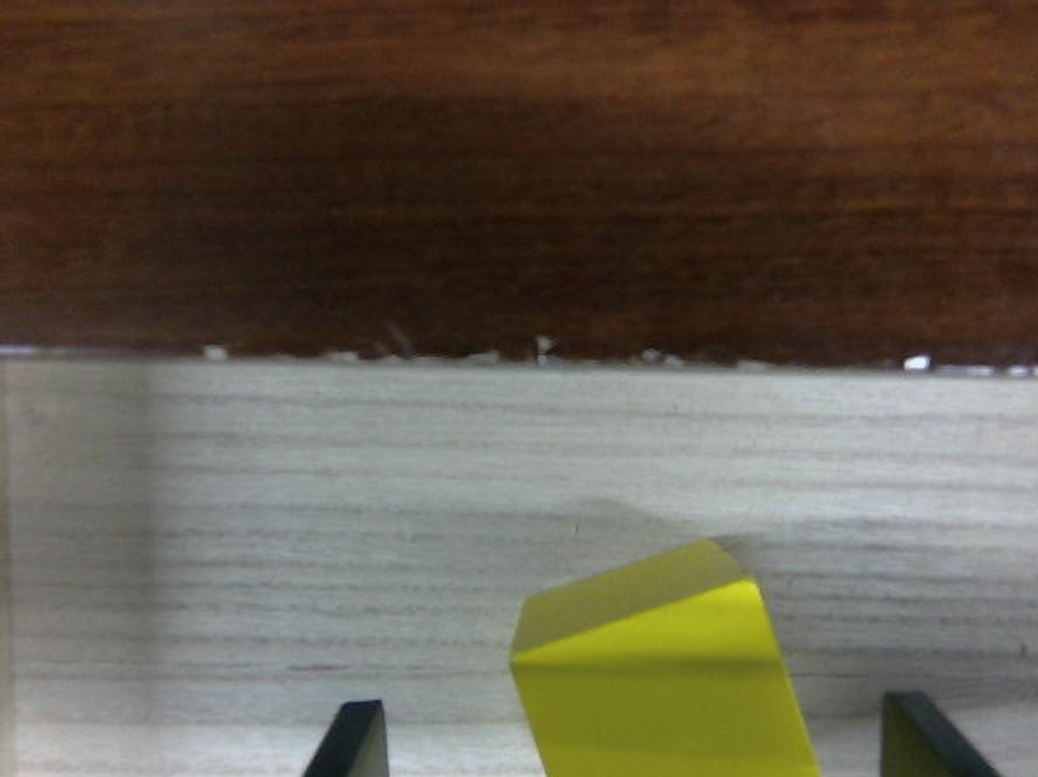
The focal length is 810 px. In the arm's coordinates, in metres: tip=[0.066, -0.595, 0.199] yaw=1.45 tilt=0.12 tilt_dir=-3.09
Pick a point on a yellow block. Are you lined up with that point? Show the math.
Yellow block: pixel (674, 709)
Where the gripper would land: (627, 713)
Gap right in the picture ≈ 0.007 m
Gap up in the picture ≈ 0.007 m
Picture right, in the arm's axes = (cos(yaw), sin(yaw)) = (cos(1.45), sin(1.45)) = (0.121, 0.993)
Picture up, in the arm's axes = (-sin(yaw), cos(yaw)) = (-0.993, 0.121)
Move = gap right × picture right + gap up × picture up = 0.007 × (0.121, 0.993) + 0.007 × (-0.993, 0.121) = (-0.006, 0.008) m
Target = tip + move = (0.066, -0.595) + (-0.006, 0.008) = (0.060, -0.587) m
Length of the move = √((-0.006)² + 0.008²) = 0.010 m
Lined up (within 0.02 m)? 0.010 < 0.02, so yes
